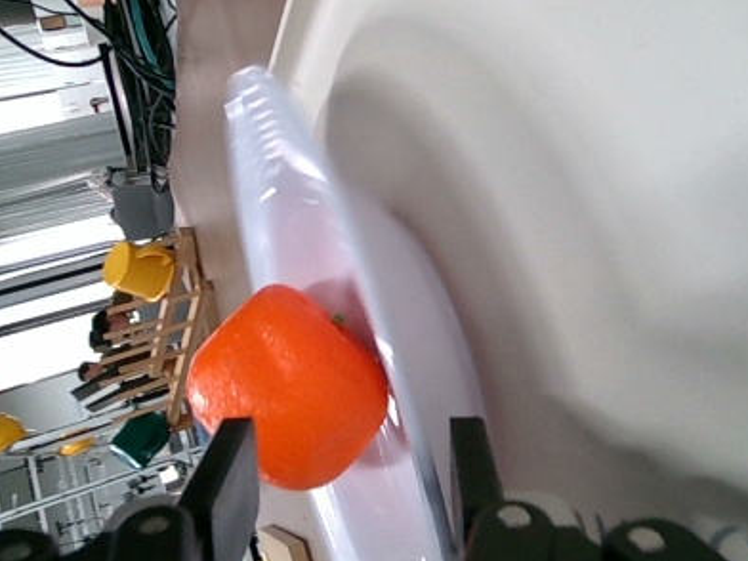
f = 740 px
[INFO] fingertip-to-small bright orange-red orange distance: 1.6 inches
